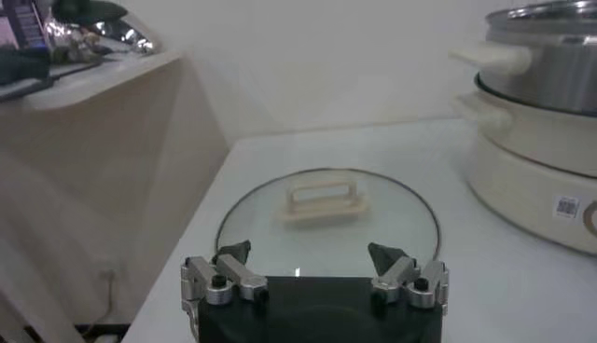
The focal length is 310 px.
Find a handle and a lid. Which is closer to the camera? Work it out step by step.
Handle: at (506, 60), depth ≈ 28.4 cm
Lid: at (312, 217), depth ≈ 37.5 cm
Depths: 28.4 < 37.5
Closer to the camera: handle
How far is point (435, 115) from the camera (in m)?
0.65
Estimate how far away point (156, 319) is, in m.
0.31
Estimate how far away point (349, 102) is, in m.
0.64
